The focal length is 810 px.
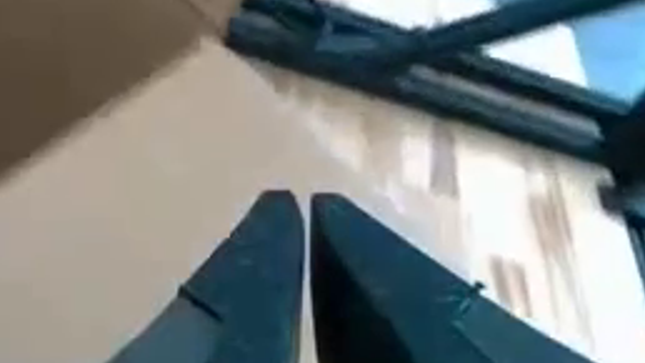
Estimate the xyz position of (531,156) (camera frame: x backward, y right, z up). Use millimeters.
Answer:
(-646, 159, 21)

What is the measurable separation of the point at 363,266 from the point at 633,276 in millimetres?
564

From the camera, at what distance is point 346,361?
0.088 meters

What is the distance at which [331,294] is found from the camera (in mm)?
91

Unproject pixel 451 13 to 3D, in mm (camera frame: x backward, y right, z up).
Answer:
(-701, 109, 145)

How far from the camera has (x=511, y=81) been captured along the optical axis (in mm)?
666

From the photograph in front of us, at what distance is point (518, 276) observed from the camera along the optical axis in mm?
562

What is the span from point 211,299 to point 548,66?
0.670 meters

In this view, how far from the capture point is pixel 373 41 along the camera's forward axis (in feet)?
2.028

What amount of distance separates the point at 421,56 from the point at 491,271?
0.170 meters

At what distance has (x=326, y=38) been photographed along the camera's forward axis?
0.612m

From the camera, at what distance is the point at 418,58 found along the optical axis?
62.2 cm

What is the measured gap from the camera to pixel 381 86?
2.039 feet

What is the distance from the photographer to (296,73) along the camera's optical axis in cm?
60.5

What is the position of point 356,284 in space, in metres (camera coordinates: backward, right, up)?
(-0.081, 0.003, -0.010)
